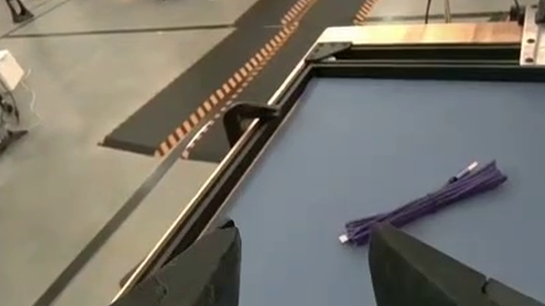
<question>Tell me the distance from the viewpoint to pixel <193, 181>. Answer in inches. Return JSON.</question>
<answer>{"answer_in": 76.6}</answer>
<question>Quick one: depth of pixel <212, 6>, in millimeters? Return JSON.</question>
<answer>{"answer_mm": 3821}</answer>
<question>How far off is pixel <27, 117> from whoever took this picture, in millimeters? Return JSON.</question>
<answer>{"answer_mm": 2914}</answer>
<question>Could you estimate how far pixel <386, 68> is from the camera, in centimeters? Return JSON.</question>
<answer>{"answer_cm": 62.1}</answer>
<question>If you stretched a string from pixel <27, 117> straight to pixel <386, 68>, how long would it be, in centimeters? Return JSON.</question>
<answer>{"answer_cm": 292.6}</answer>
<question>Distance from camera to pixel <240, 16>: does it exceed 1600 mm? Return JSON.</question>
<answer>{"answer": true}</answer>
